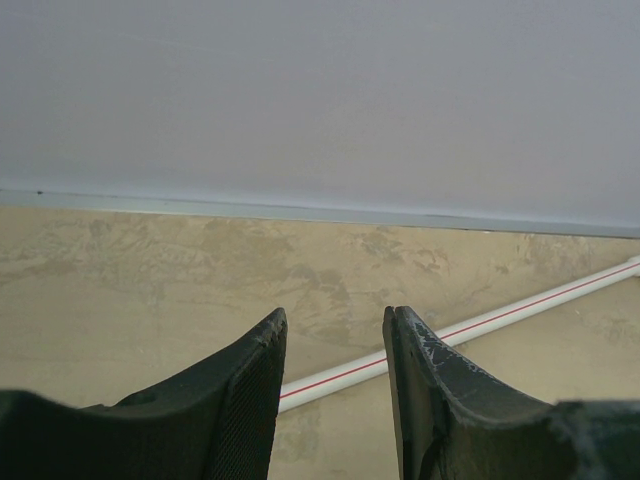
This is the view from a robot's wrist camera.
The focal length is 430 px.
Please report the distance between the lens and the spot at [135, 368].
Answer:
It's roughly 454 mm from the lens.
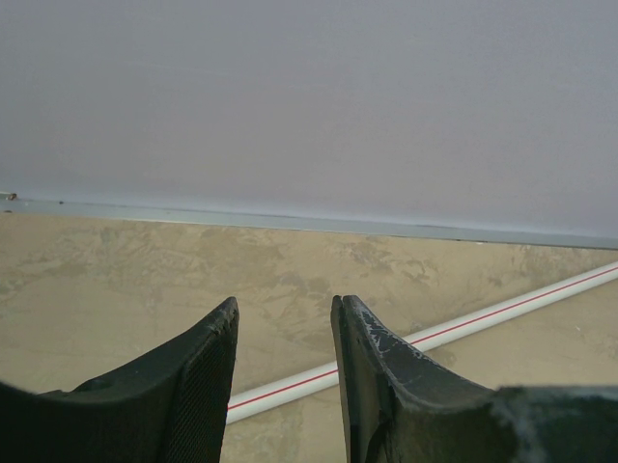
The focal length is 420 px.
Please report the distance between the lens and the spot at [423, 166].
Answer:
It's roughly 550 mm from the lens.
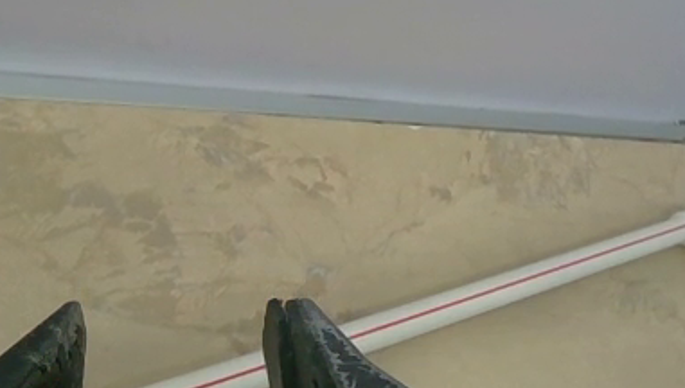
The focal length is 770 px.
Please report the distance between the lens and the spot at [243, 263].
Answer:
It's roughly 560 mm from the lens.
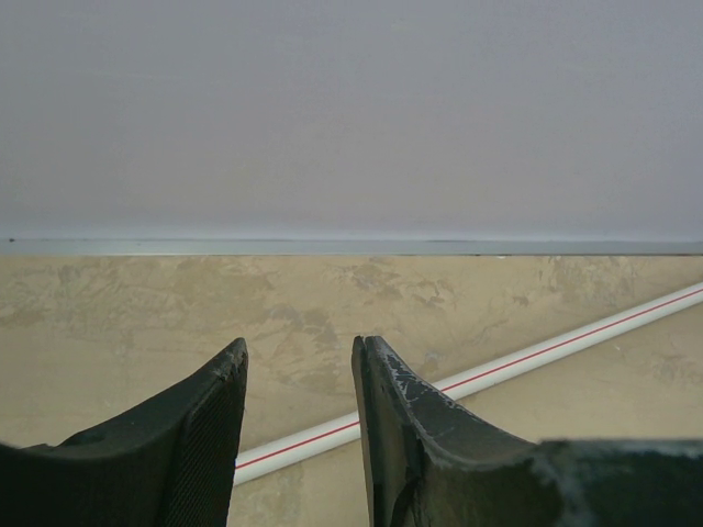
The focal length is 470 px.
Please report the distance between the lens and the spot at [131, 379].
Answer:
It's roughly 459 mm from the lens.
